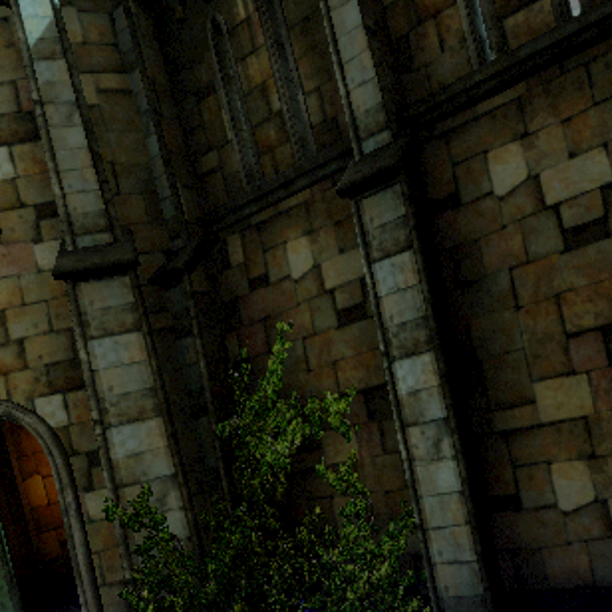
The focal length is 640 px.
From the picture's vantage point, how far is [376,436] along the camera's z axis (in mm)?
7782

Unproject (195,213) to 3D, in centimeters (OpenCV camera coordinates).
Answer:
(-150, -125, 1005)

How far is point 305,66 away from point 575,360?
5.23m

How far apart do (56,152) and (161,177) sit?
1322mm

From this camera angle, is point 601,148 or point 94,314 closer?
point 601,148

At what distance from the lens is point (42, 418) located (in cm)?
927

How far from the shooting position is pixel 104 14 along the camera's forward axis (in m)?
10.6

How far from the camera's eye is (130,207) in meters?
10.00

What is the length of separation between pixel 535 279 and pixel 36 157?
23.4 feet

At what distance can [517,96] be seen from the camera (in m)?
6.96

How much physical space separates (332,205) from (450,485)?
395 cm

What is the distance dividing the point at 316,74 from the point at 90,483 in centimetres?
616

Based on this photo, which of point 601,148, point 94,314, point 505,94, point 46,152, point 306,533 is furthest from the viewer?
point 46,152

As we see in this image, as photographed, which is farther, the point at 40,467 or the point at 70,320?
the point at 40,467

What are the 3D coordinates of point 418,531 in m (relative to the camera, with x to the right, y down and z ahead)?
(1.24, 2.51, 6.68)

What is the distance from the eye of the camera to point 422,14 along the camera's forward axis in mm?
7803

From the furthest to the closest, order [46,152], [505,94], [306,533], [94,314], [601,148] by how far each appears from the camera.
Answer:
[46,152]
[94,314]
[306,533]
[505,94]
[601,148]

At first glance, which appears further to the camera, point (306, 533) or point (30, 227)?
point (30, 227)

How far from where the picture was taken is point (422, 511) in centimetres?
670

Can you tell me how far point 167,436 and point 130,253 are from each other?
2495 millimetres

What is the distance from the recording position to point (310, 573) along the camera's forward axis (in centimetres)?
790

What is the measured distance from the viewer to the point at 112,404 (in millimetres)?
8649

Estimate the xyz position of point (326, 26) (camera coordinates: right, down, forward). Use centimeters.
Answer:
(33, -317, 810)
